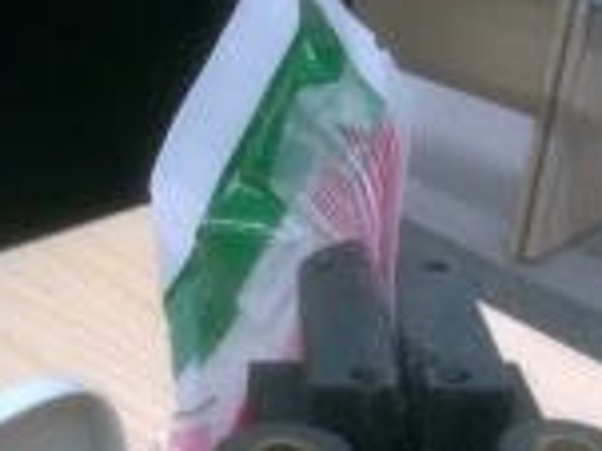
Q1. Estimate depth: the spot at pixel (37, 365). [mm]
A1. 515 mm

Q2. Report the point-to-point distance between the spot at pixel (468, 377) and the spot at pixel (45, 53). [mm]
A2. 996 mm

Q3. Of the spot at pixel (113, 141) and the spot at pixel (65, 361), which lies nearer to the camera?
A3. the spot at pixel (65, 361)

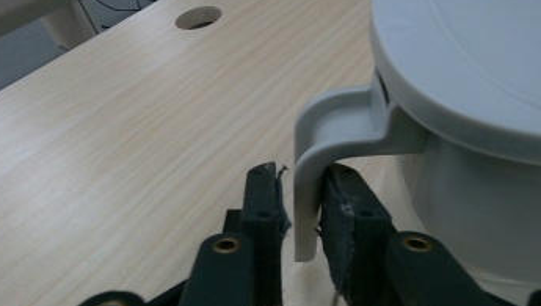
Q4. Estimate depth: the spot at pixel (93, 110). [mm]
A4. 273 mm

Q5. Report the point-to-point distance between the spot at pixel (93, 110) and the spot at pixel (77, 94). [mm]
A5. 34 mm

Q6. Of the spot at pixel (98, 129) and the spot at pixel (13, 74), which lies nearer to the camera?
A6. the spot at pixel (98, 129)

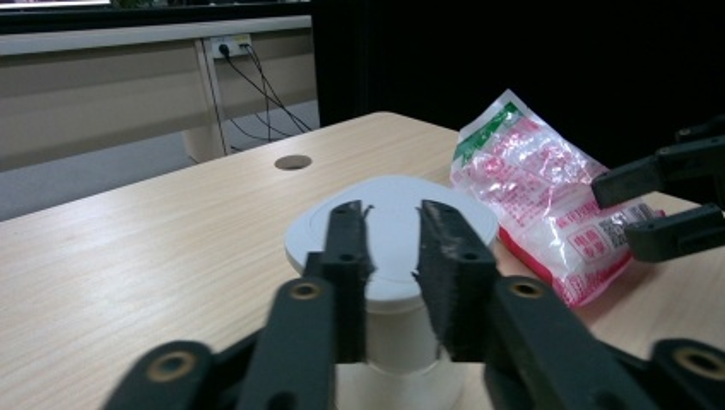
Q7. Estimate depth: the spot at pixel (211, 84). [mm]
A7. 1553 mm

Q8. Report the point-to-point distance between the spot at pixel (407, 229) and the spot at pixel (233, 192). [mm]
A8. 322 mm

Q9. Of the spot at pixel (0, 197) and the spot at pixel (233, 192), which lies nearer to the camera?
A9. the spot at pixel (233, 192)

